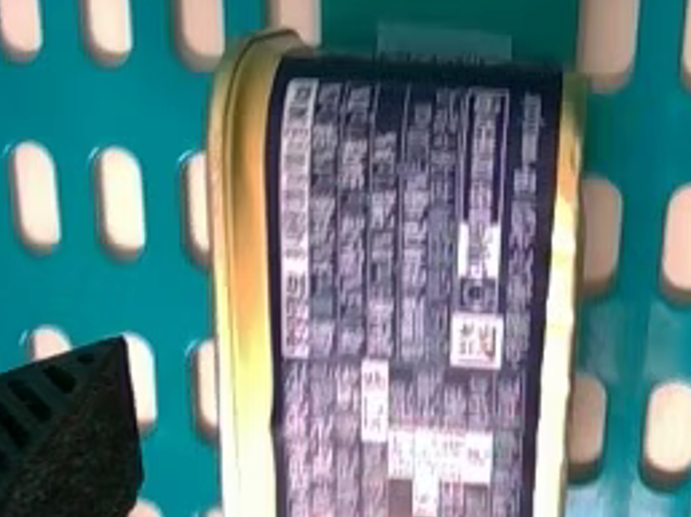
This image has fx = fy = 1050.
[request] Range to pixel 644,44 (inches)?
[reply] 7.3 inches
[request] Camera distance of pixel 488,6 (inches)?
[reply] 7.5 inches
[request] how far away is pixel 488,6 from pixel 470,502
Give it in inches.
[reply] 3.5 inches
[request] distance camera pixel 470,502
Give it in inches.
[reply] 6.0 inches
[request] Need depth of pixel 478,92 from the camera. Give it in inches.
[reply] 5.8 inches
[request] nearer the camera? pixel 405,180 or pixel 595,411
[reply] pixel 405,180
